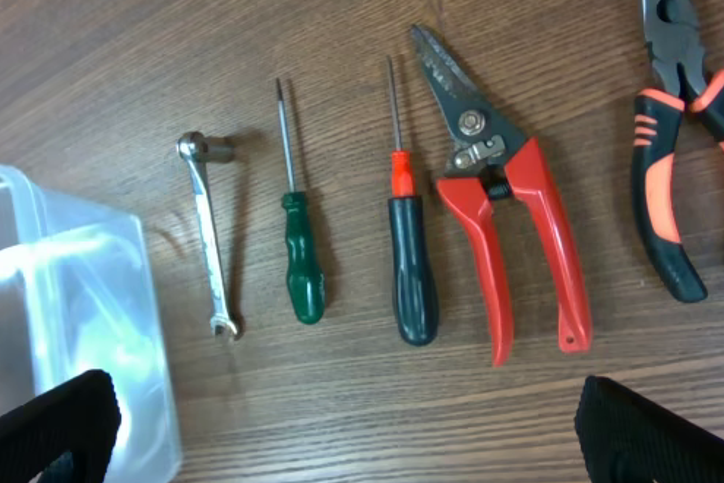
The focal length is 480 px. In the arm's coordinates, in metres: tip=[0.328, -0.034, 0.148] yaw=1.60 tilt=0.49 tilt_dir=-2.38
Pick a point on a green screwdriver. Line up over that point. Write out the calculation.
Green screwdriver: pixel (303, 274)
Going straight down, the gripper lands at: (452, 269)
Gap right in the image: about -0.076 m
Gap up in the image: about -0.005 m
Image right, in the arm's axes = (cos(yaw), sin(yaw)) = (cos(1.60), sin(1.60)) = (-0.029, 1.000)
Image up, in the arm's axes = (-sin(yaw), cos(yaw)) = (-1.000, -0.029)
Move = gap right * image right + gap up * image up = -0.076 * (-0.029, 1.000) + (-0.005) * (-1.000, -0.029) = (0.007, -0.076) m
Goal = tip + move = (0.328, -0.034) + (0.007, -0.076) = (0.335, -0.110) m
Length of the move = sqrt(0.007^2 + (-0.076)^2) = 0.076 m
Lined up already (within 0.02 m)? 0.076 >= 0.02, so no
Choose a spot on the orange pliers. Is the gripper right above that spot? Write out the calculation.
Orange pliers: pixel (495, 170)
Going straight down, the gripper lands at: (452, 269)
Gap right in the image: about 0.020 m
Gap up in the image: about 0.050 m
Image right, in the arm's axes = (cos(yaw), sin(yaw)) = (cos(1.60), sin(1.60)) = (-0.029, 1.000)
Image up, in the arm's axes = (-sin(yaw), cos(yaw)) = (-1.000, -0.029)
Move = gap right * image right + gap up * image up = 0.020 * (-0.029, 1.000) + 0.050 * (-1.000, -0.029) = (-0.051, 0.019) m
Goal = tip + move = (0.328, -0.034) + (-0.051, 0.019) = (0.277, -0.015) m
Length of the move = sqrt((-0.051)^2 + 0.019^2) = 0.054 m
Lined up (within 0.02 m)? 0.054 >= 0.02, so no
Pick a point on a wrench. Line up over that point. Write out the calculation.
Wrench: pixel (199, 150)
Going straight down, the gripper lands at: (452, 269)
Gap right in the image: about -0.134 m
Gap up in the image: about 0.062 m
Image right, in the arm's axes = (cos(yaw), sin(yaw)) = (cos(1.60), sin(1.60)) = (-0.029, 1.000)
Image up, in the arm's axes = (-sin(yaw), cos(yaw)) = (-1.000, -0.029)
Move = gap right * image right + gap up * image up = -0.134 * (-0.029, 1.000) + 0.062 * (-1.000, -0.029) = (-0.058, -0.136) m
Goal = tip + move = (0.328, -0.034) + (-0.058, -0.136) = (0.270, -0.170) m
Length of the move = sqrt((-0.058)^2 + (-0.136)^2) = 0.148 m
Lined up already (within 0.02 m)? 0.148 >= 0.02, so no
